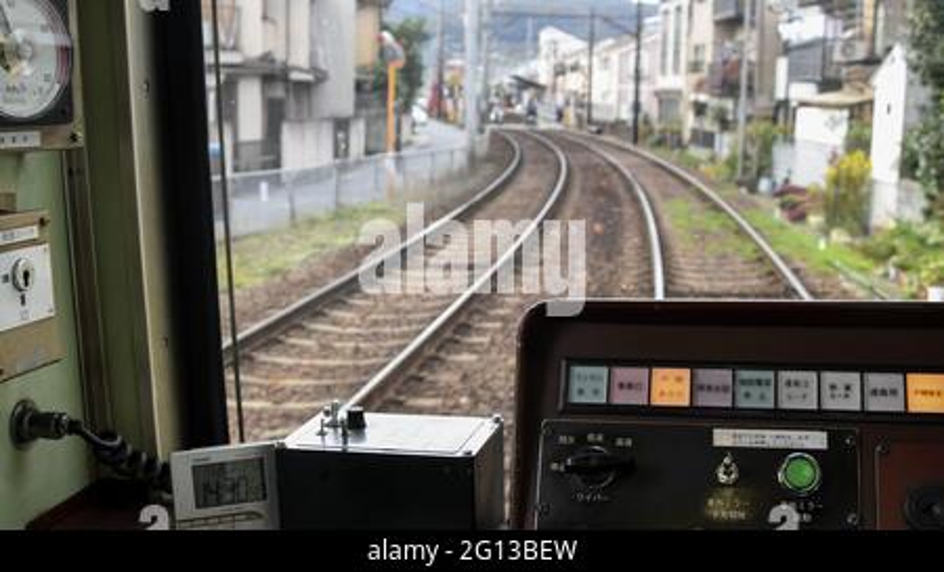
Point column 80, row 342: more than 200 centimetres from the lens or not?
No

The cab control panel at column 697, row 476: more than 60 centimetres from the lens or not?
Yes

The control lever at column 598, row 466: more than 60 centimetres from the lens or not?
Yes

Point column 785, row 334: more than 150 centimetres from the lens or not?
No

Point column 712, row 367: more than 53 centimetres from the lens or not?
Yes

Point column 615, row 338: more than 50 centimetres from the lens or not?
Yes

